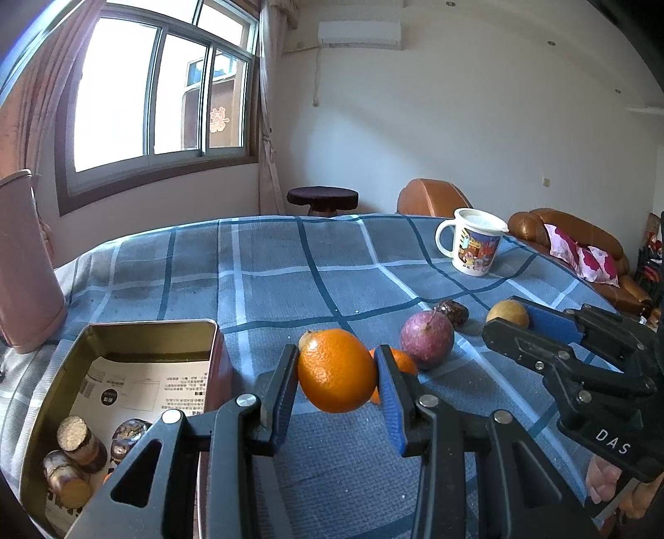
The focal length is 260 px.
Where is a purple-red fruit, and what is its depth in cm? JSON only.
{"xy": [426, 338], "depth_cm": 19.1}
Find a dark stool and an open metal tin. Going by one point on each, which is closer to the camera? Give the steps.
Dark stool: pixel (322, 196), depth ≈ 199.2 cm
Open metal tin: pixel (153, 326), depth ≈ 17.2 cm
Comparison: 17.2 < 199.2
Closer: open metal tin
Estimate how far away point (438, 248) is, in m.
0.426
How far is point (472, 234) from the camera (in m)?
0.360
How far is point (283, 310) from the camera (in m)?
0.273
